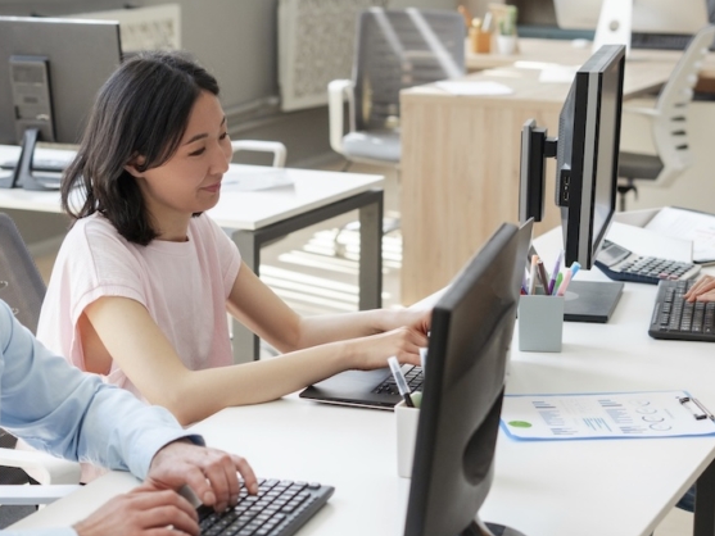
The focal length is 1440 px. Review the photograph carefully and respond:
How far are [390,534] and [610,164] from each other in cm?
120

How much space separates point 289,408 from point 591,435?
1.32ft

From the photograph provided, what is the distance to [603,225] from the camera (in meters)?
2.47

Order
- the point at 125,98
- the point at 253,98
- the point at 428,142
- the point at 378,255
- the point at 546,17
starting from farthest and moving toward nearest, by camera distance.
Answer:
the point at 546,17 → the point at 253,98 → the point at 428,142 → the point at 378,255 → the point at 125,98

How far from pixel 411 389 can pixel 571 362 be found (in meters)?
0.29

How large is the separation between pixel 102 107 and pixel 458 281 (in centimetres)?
101

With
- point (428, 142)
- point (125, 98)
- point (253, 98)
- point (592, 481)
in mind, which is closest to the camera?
point (592, 481)

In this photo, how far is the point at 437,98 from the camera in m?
4.63

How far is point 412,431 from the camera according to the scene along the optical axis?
5.20ft

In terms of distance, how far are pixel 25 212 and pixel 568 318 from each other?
3221mm

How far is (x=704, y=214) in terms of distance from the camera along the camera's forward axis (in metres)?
3.01

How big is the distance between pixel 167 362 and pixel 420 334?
0.36 meters

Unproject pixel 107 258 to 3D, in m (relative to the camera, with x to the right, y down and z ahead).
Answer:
(-0.35, -0.01, 1.99)

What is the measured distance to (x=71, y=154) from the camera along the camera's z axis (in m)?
3.79

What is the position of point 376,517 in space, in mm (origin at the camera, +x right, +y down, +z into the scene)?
(20, 266, 1528)

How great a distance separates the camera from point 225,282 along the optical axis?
2.29 m

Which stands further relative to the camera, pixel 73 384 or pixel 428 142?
pixel 428 142

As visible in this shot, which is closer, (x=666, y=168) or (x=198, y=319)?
(x=198, y=319)

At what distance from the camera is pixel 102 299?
6.41ft

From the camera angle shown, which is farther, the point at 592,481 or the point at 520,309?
the point at 520,309

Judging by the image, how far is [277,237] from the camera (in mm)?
3258

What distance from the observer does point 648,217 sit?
121 inches

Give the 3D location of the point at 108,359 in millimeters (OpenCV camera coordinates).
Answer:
(-361, 133, 2074)
